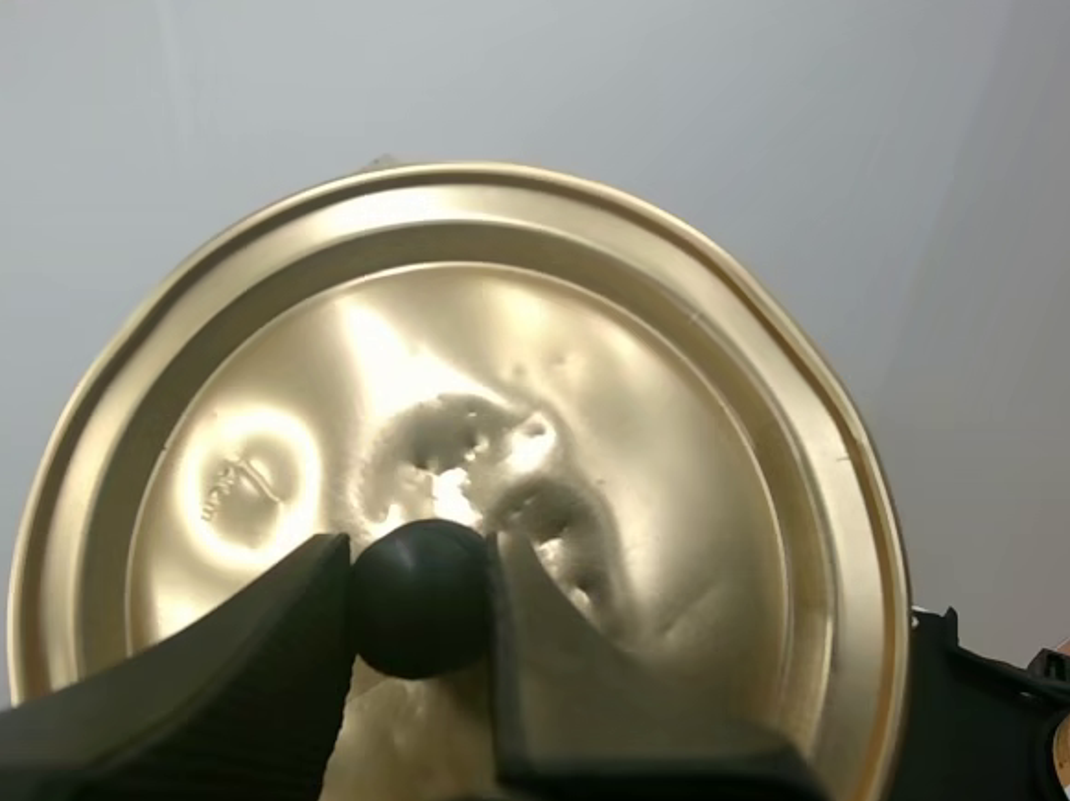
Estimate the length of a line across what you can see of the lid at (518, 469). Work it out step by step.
True size ≈ 15.7 cm
Edge pixels: (70, 403), (893, 525)
Size in the image = √((893 - 70)² + (525 - 403)²) = 832 px
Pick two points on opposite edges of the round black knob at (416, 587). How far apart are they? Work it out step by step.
True size ≈ 2.6 cm
Edge pixels: (413, 522), (422, 677)
Size in the image = √((422 - 413)² + (677 - 522)²) = 155 px
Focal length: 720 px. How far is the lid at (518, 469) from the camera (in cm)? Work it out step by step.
Distance = focal length × true size / size in the image = 720 × 15.7 / 832 = 13.6 cm
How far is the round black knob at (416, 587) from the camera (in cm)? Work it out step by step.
Distance = focal length × true size / size in the image = 720 × 2.6 / 155 = 12.1 cm
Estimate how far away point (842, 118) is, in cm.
44.1
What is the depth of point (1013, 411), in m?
0.513
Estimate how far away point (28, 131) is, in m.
0.374
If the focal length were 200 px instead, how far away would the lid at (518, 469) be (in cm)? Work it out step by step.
Distance = focal length × true size / size in the image = 200 × 15.7 / 832 = 3.8 cm
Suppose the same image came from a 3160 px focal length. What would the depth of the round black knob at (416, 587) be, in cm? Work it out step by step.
Distance = focal length × true size / size in the image = 3160 × 2.6 / 155 = 53.0 cm
